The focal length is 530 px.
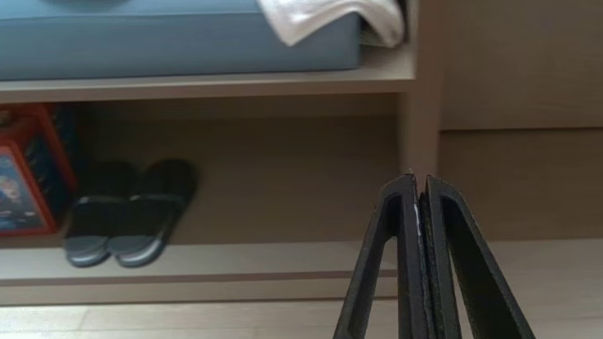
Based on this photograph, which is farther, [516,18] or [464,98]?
[464,98]

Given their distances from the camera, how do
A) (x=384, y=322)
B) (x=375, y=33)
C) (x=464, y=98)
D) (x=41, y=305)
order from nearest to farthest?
1. (x=375, y=33)
2. (x=384, y=322)
3. (x=41, y=305)
4. (x=464, y=98)

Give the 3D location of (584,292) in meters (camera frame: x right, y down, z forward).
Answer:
(0.507, 0.217, 0.880)

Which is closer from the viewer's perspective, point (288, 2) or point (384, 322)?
point (288, 2)

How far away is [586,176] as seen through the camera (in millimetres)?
1119

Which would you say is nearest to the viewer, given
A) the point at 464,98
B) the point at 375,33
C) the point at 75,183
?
the point at 375,33

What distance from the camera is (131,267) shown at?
952 millimetres

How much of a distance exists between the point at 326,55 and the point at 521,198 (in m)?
0.626

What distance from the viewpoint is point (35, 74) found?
2.445 feet

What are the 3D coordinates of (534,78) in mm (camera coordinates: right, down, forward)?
(546, -214, 1202)

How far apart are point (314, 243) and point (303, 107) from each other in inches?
16.73

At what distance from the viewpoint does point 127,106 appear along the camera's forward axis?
1.314 meters

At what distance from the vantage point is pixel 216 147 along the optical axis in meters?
1.220

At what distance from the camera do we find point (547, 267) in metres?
0.935

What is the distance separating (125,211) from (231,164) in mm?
242

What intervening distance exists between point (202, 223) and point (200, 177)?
140mm

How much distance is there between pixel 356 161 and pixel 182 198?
14.06 inches

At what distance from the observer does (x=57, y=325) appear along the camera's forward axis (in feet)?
3.164

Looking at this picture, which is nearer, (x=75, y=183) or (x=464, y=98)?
(x=75, y=183)

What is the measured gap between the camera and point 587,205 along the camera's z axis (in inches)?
41.21

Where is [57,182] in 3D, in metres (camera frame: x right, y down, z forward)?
(-0.448, 0.027, 1.056)

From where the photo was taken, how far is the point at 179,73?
72.4 cm

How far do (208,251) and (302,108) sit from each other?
1.495 feet
